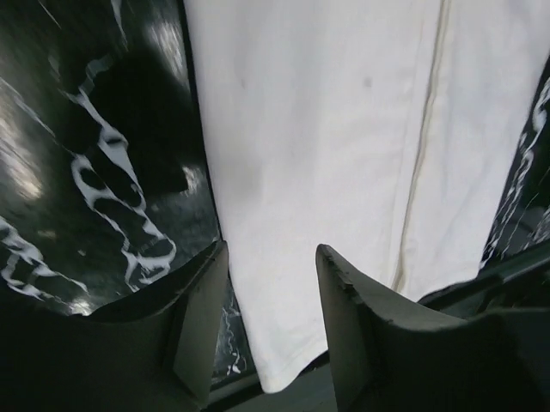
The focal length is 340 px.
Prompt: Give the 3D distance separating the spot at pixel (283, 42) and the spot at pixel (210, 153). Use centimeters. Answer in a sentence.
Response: I'd say 6.1 centimetres.

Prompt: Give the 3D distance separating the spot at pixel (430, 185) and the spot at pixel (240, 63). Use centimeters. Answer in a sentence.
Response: I'd say 17.4 centimetres.

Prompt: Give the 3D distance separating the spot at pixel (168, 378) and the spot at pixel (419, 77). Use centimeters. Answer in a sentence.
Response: I'd say 20.2 centimetres.

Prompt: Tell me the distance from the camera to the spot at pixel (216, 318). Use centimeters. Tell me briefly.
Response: Depth: 12.2 centimetres.

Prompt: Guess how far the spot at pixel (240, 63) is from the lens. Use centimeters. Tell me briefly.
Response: 14.8 centimetres.

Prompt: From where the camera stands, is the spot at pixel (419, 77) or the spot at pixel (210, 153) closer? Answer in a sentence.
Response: I'd say the spot at pixel (210, 153).

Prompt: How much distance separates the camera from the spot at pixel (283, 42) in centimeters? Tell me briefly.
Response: Maybe 15.1 centimetres.

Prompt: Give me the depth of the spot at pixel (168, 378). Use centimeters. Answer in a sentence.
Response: It's roughly 7.1 centimetres from the lens.

